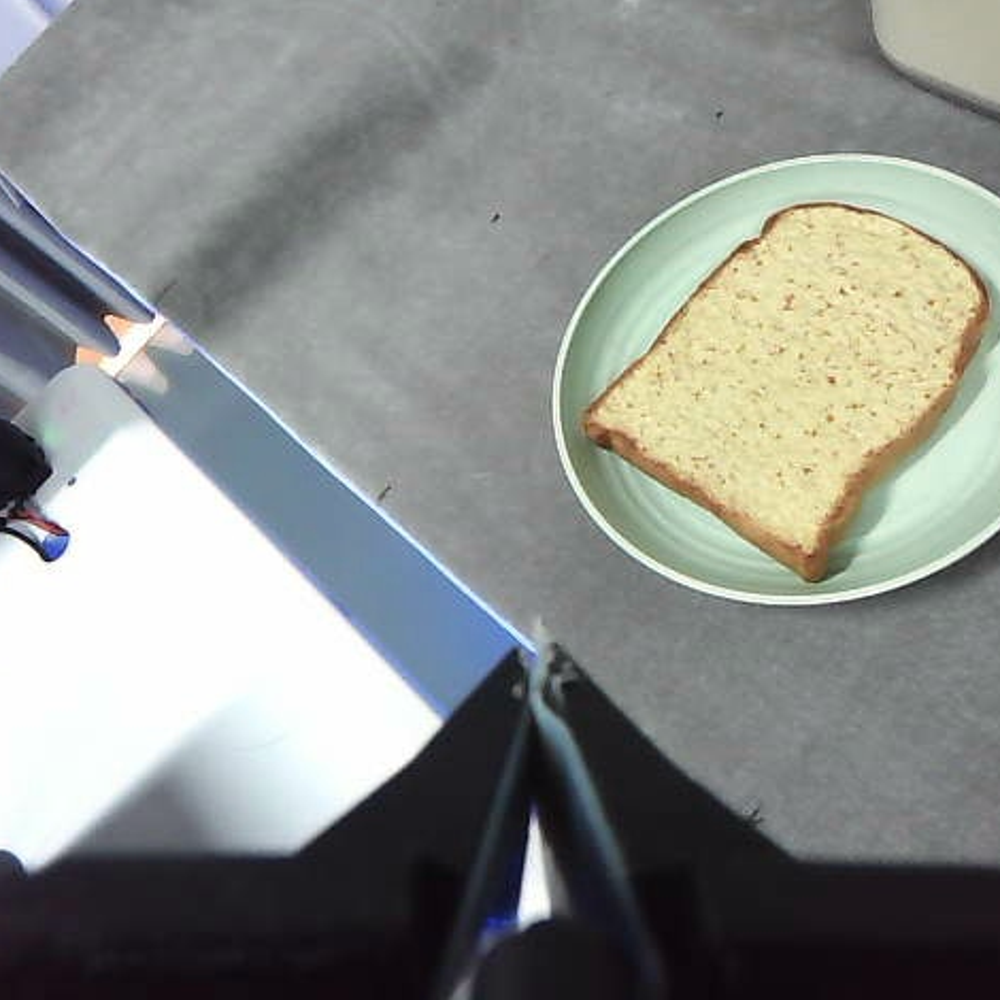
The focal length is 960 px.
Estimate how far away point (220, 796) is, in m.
0.418
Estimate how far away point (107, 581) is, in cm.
48.5
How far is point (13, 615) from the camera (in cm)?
49.7
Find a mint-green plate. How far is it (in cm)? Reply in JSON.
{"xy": [996, 445], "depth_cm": 35.2}
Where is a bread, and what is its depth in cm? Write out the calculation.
Position in the image: (811, 360)
Edge pixels: (698, 502), (903, 224)
Size in the image = √((903 − 698)² + (502 − 224)²) = 345 px
Real size ≈ 14.0 cm
Depth = focal length × real size / size in the image = 960 × 14.0 / 345 = 39.0 cm
